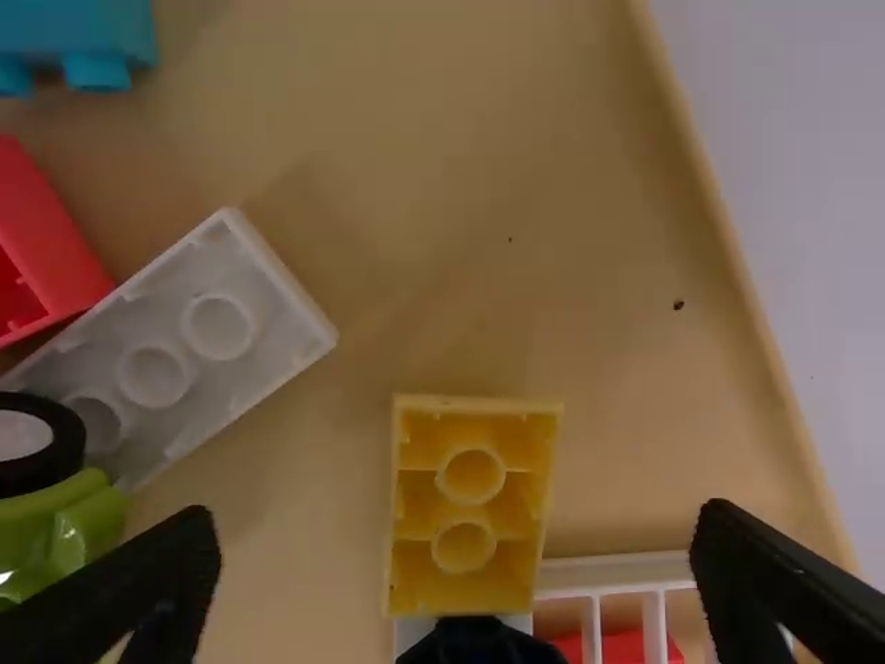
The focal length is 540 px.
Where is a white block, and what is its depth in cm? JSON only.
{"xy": [188, 347], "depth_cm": 10.3}
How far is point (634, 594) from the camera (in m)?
0.142
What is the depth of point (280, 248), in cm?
11.0
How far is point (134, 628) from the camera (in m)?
0.072
